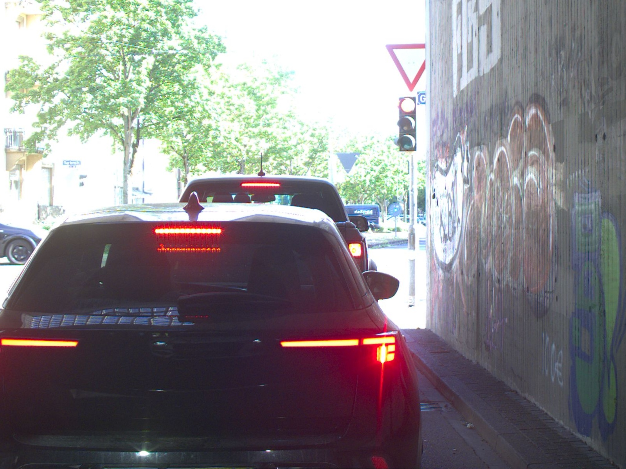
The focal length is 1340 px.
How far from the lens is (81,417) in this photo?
4.61 meters

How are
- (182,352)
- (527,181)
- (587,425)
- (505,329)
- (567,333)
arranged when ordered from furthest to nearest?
(505,329), (527,181), (567,333), (587,425), (182,352)

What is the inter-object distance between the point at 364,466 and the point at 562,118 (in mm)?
4910

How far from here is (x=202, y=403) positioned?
15.2ft

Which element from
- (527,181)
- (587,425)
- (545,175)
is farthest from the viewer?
(527,181)

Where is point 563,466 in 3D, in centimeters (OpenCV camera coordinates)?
(142, 131, 761)

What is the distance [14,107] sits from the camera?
61.5 metres

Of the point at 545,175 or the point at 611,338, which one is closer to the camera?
the point at 611,338

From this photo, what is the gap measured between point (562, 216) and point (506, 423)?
1.45 metres

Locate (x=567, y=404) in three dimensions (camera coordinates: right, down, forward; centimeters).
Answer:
(169, 112, 893)

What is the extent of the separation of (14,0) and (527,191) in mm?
54476

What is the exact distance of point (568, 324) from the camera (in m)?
8.81

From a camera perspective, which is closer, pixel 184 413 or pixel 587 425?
pixel 184 413

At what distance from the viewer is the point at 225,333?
4.65m

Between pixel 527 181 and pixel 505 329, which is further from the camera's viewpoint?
pixel 505 329

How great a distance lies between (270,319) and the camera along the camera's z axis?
4.77 metres

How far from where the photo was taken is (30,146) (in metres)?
64.1

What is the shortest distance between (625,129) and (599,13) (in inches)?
36.9

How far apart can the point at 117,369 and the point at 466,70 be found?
9466 mm

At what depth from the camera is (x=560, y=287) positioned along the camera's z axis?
9127 millimetres

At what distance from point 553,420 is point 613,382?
5.11 ft

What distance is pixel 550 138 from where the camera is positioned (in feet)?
31.0

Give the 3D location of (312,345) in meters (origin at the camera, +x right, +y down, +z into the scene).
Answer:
(0.00, 0.39, 4.68)
